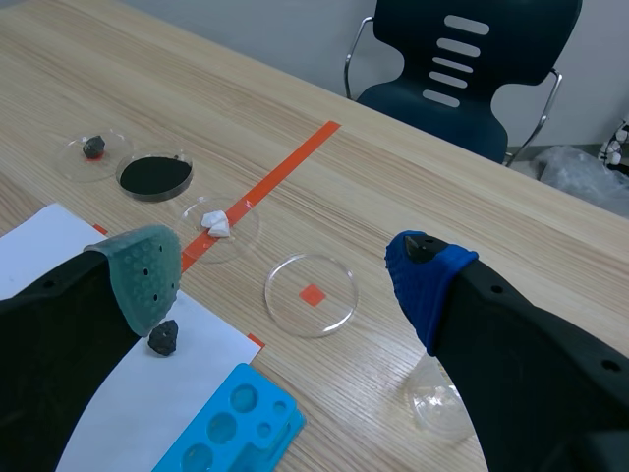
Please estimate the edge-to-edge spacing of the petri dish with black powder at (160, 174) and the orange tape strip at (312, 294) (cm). 18.8 cm
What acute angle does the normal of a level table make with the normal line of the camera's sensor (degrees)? 37°
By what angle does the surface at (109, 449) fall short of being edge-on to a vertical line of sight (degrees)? 89°
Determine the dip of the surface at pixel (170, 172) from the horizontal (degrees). 3°
